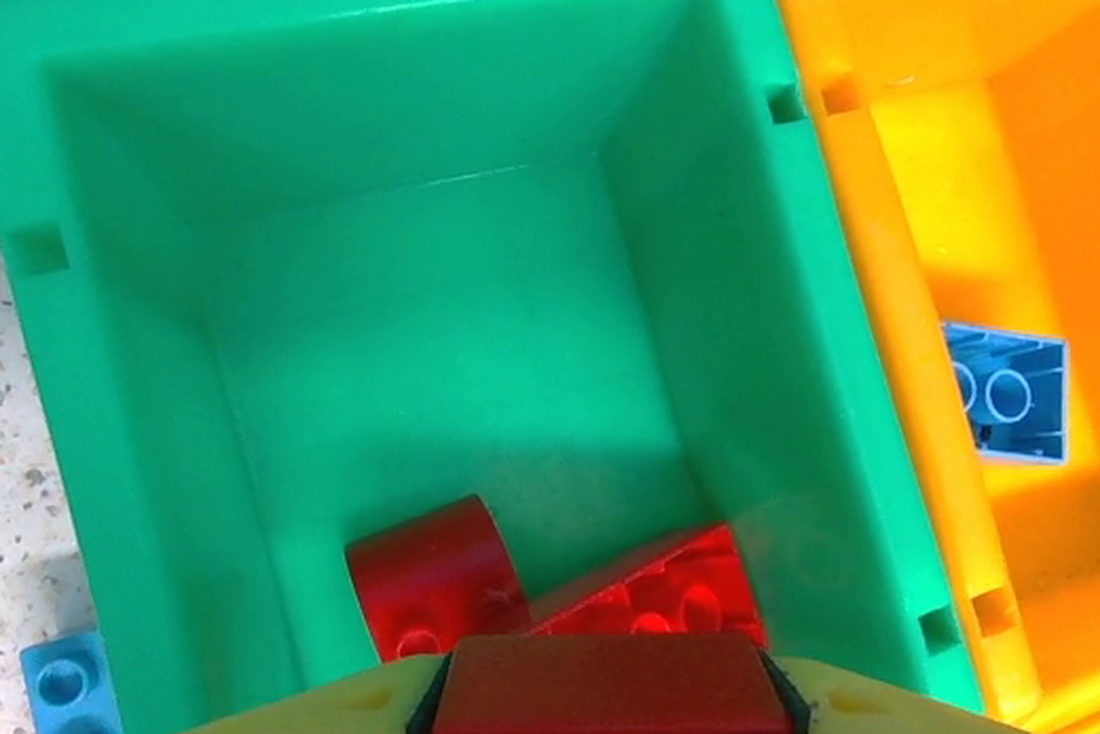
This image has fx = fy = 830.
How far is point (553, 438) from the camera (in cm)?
19.6
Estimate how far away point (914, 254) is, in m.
0.14
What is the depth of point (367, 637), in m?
0.18
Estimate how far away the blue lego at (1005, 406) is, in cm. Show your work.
Real size ≈ 3.1 cm
Edges: (1004, 458), (1007, 334)
Size in pixels = √((1007 − 1004)² + (458 − 334)²) = 124 px
Depth = focal length × real size ÷ size in pixels = 830 × 3.1 ÷ 124 = 20.8 cm
